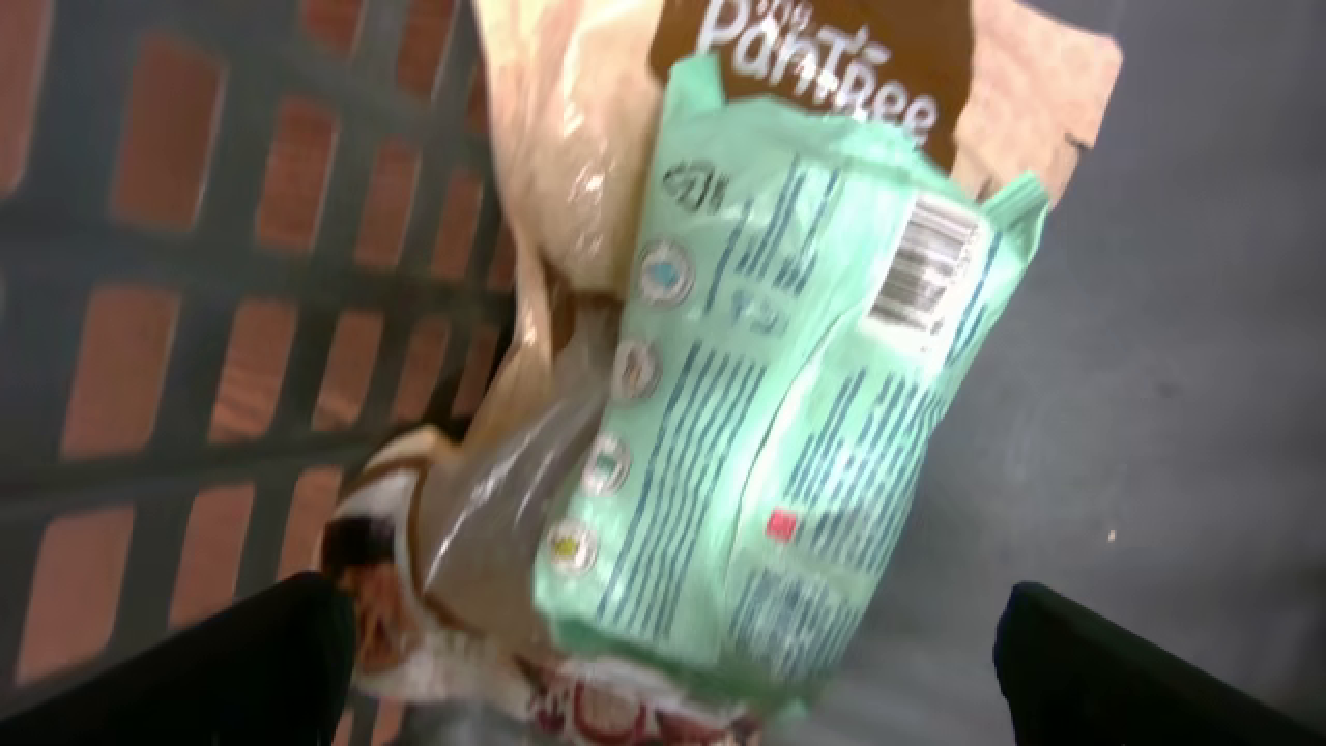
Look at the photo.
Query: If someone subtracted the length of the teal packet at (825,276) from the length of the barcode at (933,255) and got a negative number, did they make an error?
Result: No.
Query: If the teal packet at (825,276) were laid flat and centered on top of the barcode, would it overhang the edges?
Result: Yes.
